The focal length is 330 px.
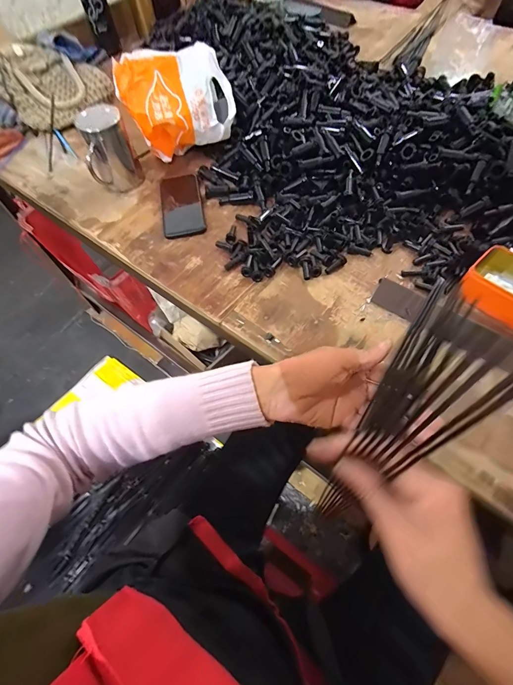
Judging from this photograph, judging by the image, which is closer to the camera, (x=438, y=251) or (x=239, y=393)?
(x=239, y=393)

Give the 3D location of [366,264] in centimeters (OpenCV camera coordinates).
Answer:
(17.4, -12.3, 51.5)

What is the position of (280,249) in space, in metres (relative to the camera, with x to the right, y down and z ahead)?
(0.038, -0.152, 0.531)

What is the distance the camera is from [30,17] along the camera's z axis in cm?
187.8

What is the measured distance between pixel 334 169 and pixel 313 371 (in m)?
0.46

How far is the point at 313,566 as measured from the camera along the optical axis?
922mm

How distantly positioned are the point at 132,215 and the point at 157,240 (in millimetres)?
88

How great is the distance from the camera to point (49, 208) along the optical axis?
619mm

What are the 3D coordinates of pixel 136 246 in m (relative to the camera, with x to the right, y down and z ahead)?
(-0.210, -0.169, 0.570)

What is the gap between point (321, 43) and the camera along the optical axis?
0.76 metres

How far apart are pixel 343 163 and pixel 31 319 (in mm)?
1447

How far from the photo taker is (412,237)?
52.9 cm

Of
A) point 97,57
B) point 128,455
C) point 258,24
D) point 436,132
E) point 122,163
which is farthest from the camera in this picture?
point 97,57

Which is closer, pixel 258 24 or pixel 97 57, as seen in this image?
pixel 258 24

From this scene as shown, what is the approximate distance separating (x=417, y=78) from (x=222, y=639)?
1062 millimetres

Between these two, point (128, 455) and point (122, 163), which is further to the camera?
point (122, 163)

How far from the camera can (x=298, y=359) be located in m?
0.29

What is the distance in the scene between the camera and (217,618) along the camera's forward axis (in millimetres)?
411

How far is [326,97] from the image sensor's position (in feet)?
2.09

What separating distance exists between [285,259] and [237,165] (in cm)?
25.1

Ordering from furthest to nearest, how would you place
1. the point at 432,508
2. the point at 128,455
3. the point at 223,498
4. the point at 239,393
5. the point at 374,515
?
the point at 223,498, the point at 128,455, the point at 239,393, the point at 374,515, the point at 432,508

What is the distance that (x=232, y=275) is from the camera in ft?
1.72

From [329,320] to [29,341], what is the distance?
1.44 meters
